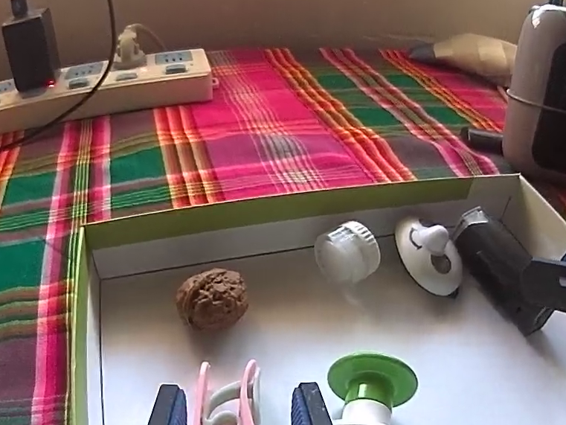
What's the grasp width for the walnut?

2.9 centimetres

